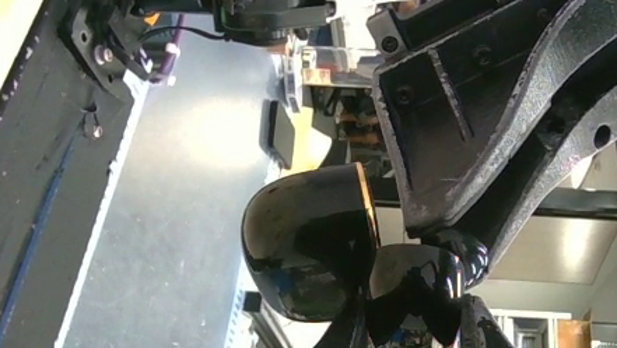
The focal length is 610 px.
Distance from point (498, 206) to point (551, 13)?
[A] 0.07 m
[B] 0.10 m
[C] 0.21 m
[D] 0.15 m
[A]
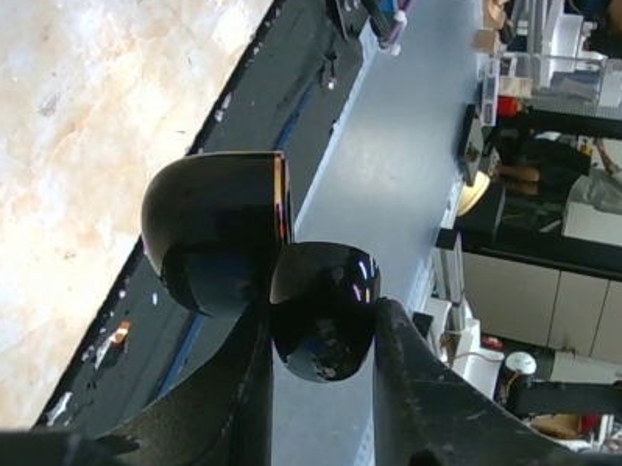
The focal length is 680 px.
Distance from point (326, 184) to point (89, 328)?
[A] 0.23 m
[B] 0.13 m
[C] 0.41 m
[D] 0.08 m
[A]
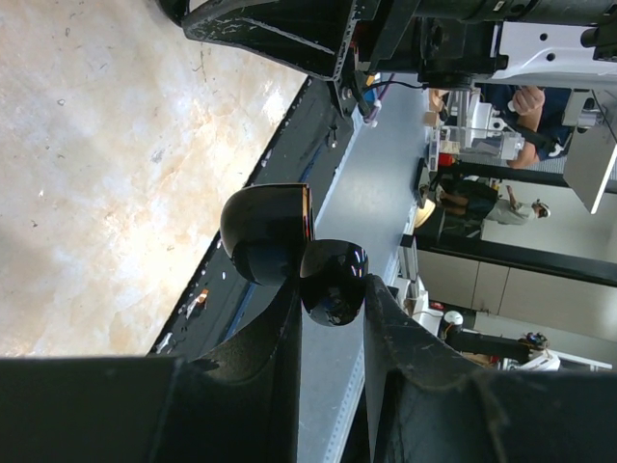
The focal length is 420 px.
Distance from point (336, 190) to point (444, 77)?
[A] 0.08 m
[B] 0.35 m
[C] 0.75 m
[D] 0.17 m
[D]
